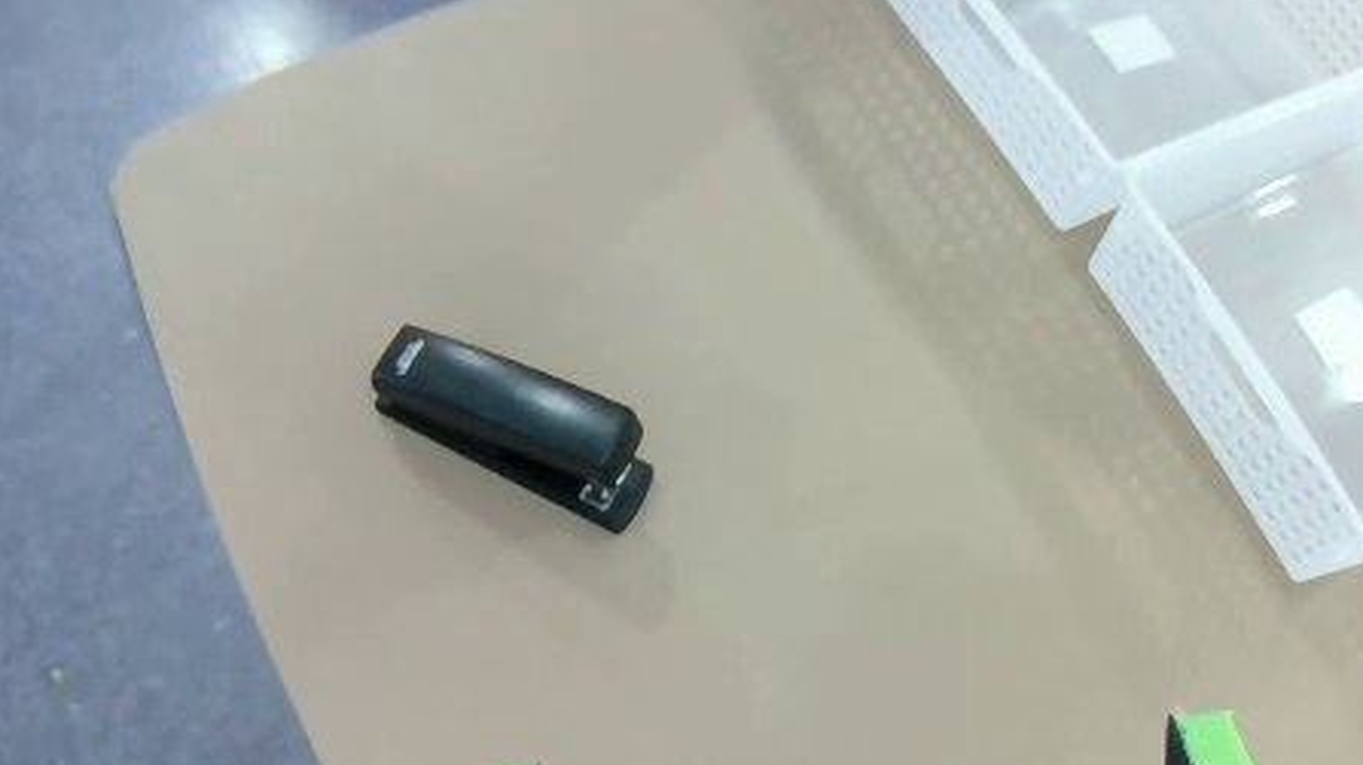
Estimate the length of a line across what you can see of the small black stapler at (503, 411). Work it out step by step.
Real size ≈ 12.1 cm
Endpoints: (384, 352), (648, 484)
Size in the image = sqrt((648 - 384)^2 + (484 - 352)^2) = 295 px
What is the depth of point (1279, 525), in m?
0.492
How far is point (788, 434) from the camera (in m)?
0.484
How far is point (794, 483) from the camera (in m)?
0.477
